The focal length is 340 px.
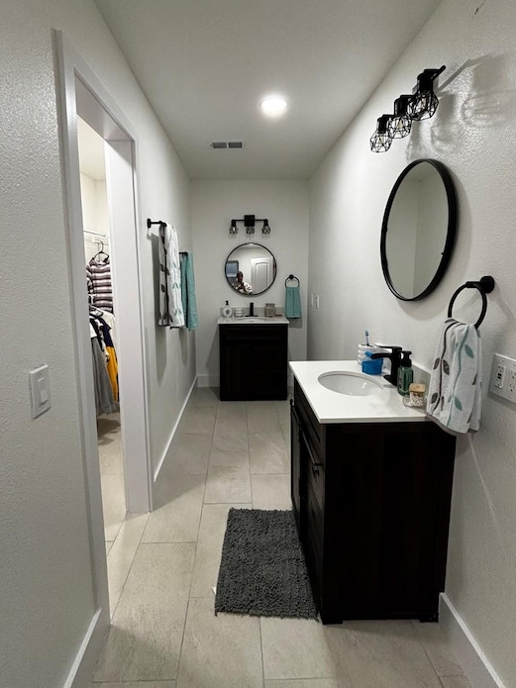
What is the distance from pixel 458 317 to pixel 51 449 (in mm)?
1482

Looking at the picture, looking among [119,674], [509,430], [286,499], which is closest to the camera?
[509,430]

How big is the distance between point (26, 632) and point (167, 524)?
45.8 inches

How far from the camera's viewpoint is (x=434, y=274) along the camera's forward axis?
1451mm

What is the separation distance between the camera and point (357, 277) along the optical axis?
2403 millimetres

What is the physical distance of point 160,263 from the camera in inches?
89.1

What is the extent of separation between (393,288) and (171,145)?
7.09ft

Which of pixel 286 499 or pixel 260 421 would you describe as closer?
pixel 286 499

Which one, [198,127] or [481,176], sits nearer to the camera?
[481,176]

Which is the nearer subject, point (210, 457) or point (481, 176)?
point (481, 176)

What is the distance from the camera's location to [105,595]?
1.44 m

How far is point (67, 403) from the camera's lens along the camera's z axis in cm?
110

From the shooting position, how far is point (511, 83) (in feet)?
3.27

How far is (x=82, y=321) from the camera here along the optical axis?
1184 mm

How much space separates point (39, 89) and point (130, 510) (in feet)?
7.04

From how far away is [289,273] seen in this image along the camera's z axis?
4101mm

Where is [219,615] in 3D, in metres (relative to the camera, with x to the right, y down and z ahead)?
(-0.17, 1.15, 1.55)

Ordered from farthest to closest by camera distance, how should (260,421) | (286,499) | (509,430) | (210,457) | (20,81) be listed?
1. (260,421)
2. (210,457)
3. (286,499)
4. (509,430)
5. (20,81)

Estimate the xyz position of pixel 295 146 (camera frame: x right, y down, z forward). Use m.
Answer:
(0.32, -1.71, 2.77)

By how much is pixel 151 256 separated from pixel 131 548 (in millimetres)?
1684

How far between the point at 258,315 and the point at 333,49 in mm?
2846

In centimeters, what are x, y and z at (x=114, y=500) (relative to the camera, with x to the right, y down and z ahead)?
(-94, 100, 225)

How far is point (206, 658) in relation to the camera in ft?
4.53
